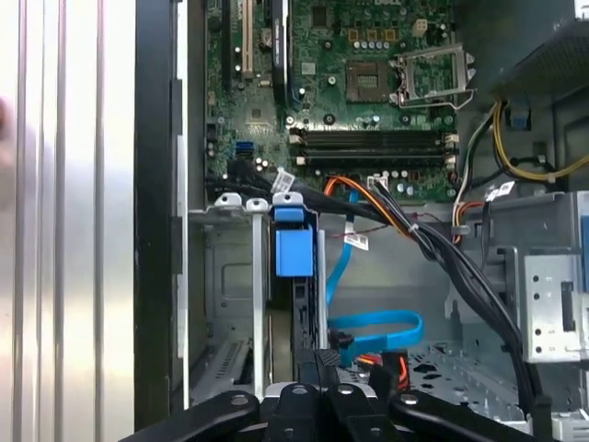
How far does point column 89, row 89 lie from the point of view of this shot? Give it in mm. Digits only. 372
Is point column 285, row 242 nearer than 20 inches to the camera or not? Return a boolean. true
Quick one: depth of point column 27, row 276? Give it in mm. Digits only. 360
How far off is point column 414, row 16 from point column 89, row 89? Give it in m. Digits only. 0.339
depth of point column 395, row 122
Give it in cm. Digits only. 35.7
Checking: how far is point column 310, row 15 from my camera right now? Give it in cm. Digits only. 36.1
